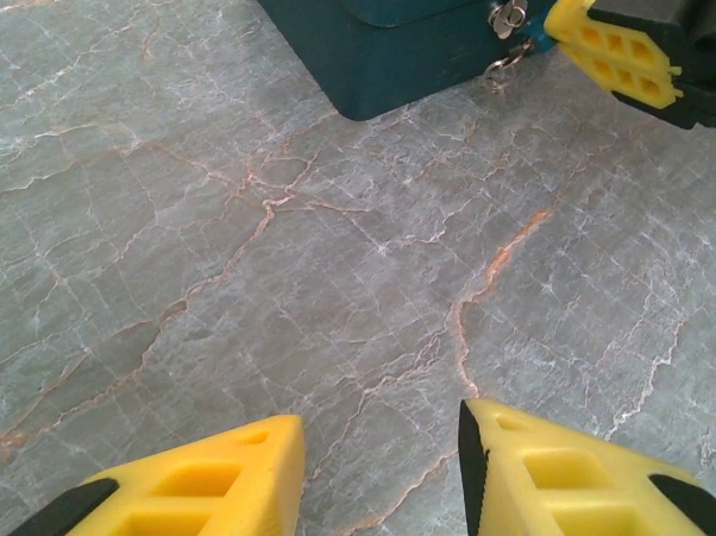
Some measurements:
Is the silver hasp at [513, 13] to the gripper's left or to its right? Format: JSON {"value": "right"}
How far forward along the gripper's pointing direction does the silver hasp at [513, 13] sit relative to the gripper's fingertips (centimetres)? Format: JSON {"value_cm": 17.7}
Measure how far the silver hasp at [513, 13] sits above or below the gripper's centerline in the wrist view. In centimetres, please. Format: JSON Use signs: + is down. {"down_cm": -7.8}
